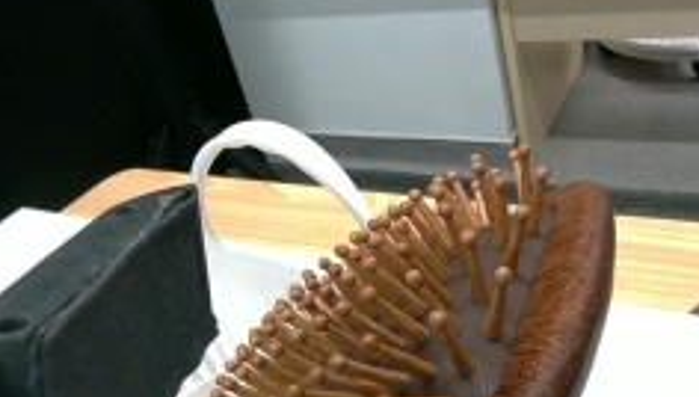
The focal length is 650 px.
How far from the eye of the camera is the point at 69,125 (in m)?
1.482

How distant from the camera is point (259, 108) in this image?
6.003 feet

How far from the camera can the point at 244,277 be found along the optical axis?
26.3cm

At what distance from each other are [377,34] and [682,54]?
838mm

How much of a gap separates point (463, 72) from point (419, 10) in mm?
172

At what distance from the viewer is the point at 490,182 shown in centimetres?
10.7

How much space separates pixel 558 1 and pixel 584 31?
0.085 meters

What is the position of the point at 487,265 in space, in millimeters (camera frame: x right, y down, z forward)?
(22, 10, 98)

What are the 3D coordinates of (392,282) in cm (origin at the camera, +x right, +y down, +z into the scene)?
(0.7, 1.3, 10.1)

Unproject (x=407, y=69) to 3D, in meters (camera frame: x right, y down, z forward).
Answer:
(0.140, -0.306, 1.513)

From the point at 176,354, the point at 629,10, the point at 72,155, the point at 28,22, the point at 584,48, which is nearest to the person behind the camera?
the point at 176,354

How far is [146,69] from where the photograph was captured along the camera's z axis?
1.462 m

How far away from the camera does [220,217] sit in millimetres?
512

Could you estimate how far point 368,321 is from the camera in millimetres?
97

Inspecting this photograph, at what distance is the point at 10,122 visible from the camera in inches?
54.89

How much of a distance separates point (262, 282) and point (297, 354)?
0.149 meters

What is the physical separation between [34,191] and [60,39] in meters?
0.325

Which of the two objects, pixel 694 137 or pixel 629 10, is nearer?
pixel 629 10

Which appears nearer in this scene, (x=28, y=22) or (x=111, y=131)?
(x=28, y=22)

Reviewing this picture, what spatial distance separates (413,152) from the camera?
5.360ft

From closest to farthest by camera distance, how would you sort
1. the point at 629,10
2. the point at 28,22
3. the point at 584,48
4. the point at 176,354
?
the point at 176,354
the point at 629,10
the point at 28,22
the point at 584,48

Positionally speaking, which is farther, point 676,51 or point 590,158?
point 676,51

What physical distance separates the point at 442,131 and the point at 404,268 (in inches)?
59.09
